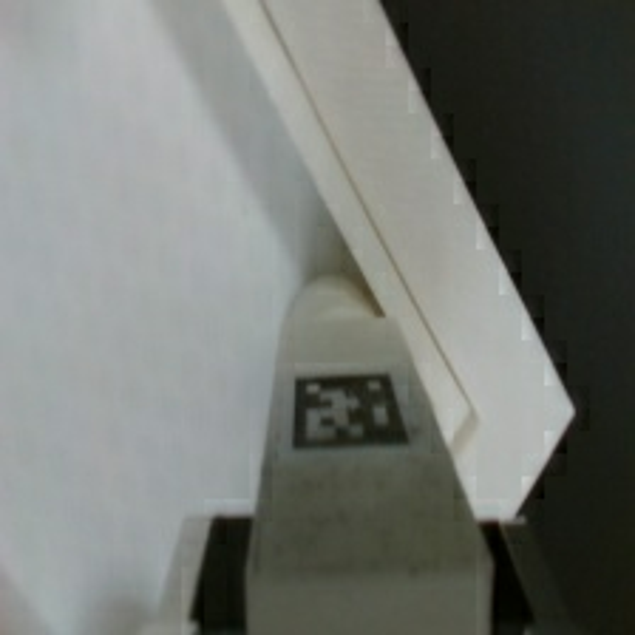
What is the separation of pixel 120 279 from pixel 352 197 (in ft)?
0.239

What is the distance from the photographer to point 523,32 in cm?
13.7

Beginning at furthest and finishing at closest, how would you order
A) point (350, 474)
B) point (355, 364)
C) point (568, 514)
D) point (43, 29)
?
point (568, 514)
point (43, 29)
point (355, 364)
point (350, 474)

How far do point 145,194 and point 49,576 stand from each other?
78 millimetres

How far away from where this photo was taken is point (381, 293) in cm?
11.5

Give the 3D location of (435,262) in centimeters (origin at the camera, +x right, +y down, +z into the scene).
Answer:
(2.9, -0.7, 11.5)

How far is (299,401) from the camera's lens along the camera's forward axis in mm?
82

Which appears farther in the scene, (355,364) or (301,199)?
(301,199)

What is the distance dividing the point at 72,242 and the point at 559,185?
0.150 metres

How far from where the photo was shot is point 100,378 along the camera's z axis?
5.43 inches

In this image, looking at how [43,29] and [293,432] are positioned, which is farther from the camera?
[43,29]

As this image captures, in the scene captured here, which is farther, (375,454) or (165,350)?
(165,350)

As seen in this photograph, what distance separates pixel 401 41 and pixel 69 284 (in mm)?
107

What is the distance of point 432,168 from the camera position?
111 millimetres

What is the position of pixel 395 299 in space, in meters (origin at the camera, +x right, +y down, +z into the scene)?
(0.019, -0.002, 0.116)

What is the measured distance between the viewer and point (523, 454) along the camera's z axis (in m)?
0.124

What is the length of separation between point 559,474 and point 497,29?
8.8 cm

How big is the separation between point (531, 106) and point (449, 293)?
0.171 ft

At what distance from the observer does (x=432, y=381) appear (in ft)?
0.392

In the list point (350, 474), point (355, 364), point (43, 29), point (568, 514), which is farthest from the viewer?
point (568, 514)

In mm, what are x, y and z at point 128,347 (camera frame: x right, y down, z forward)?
(-59, 6, 137)

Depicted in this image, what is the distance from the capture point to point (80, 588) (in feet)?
0.480

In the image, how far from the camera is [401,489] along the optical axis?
2.56 inches
